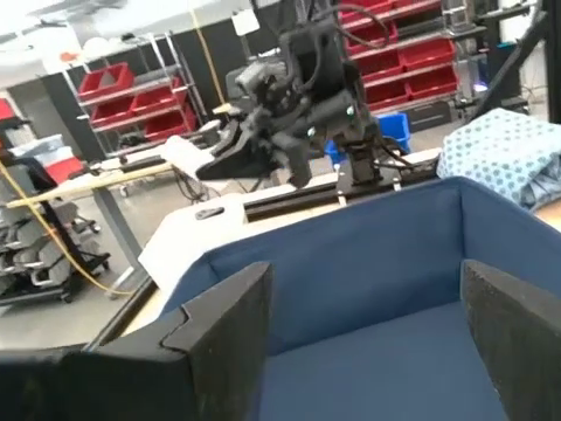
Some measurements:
<question>If the end effector should aim straight at the basket at <428, 305>, what in-plane move is needed?
[A] left 8.5 cm, then down 17.0 cm
[B] left 8.5 cm, then up 17.0 cm
[C] right 8.5 cm, then down 17.0 cm
[D] right 8.5 cm, then up 17.0 cm</question>
<answer>C</answer>
<question>The basket at <428, 305>: still ahead of the fingertips after they advance 30 cm in the direction they face?
[A] No
[B] Yes</question>
<answer>A</answer>
